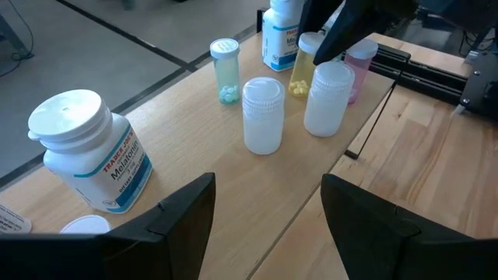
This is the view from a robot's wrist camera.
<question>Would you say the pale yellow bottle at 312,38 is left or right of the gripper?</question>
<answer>right</answer>
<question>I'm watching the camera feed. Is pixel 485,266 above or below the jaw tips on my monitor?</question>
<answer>Below.</answer>
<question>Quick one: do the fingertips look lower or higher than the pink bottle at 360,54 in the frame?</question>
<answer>Lower.</answer>
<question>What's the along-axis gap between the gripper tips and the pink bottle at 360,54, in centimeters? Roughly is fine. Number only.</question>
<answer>14</answer>
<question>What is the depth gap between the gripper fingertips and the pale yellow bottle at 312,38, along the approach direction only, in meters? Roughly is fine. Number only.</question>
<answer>0.14</answer>
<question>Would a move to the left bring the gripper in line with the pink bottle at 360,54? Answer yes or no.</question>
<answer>No.</answer>
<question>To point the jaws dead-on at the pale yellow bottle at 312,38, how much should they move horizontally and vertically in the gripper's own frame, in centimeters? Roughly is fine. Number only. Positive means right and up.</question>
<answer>[4, 7]</answer>
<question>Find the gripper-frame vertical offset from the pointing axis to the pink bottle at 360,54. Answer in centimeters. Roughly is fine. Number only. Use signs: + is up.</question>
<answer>5</answer>
